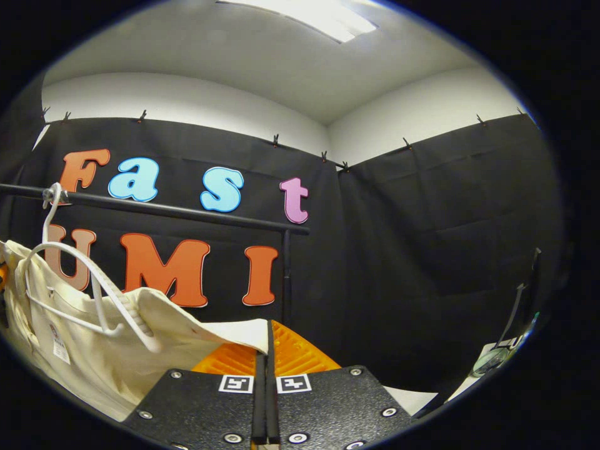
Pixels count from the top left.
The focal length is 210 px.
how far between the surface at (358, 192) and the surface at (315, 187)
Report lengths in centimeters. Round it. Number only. 35
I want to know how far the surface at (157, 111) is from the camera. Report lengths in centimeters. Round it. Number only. 102
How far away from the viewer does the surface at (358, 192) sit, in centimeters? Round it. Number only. 144
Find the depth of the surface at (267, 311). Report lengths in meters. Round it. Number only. 0.88
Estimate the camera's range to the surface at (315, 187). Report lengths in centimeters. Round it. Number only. 134
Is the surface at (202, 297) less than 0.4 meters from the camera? no
